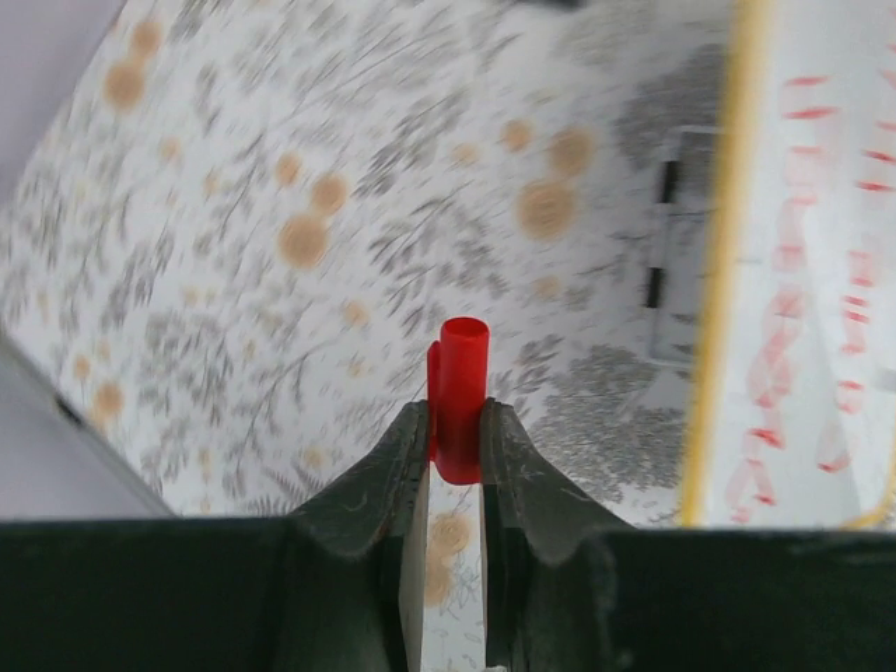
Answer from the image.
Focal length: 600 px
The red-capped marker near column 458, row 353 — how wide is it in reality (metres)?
0.013
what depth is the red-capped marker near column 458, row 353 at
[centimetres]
13.2
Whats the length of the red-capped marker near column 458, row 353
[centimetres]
4.0
